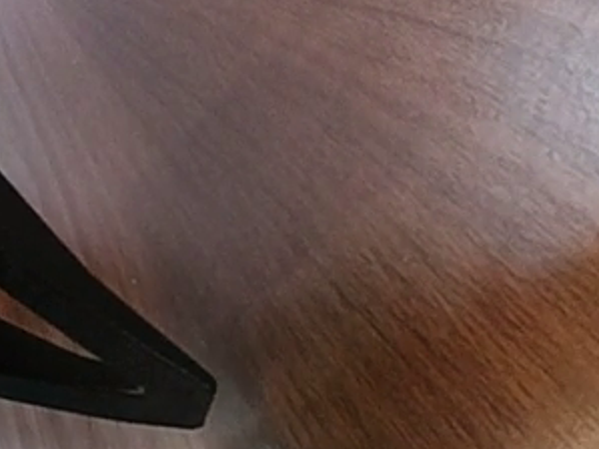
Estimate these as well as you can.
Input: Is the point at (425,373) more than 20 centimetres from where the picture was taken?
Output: no
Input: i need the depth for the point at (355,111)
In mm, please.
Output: 133 millimetres
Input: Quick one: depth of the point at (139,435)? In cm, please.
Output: 17.6 centimetres
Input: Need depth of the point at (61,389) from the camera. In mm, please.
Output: 134 millimetres
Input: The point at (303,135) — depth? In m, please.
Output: 0.145 metres
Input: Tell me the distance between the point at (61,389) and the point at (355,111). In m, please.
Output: 0.084 metres
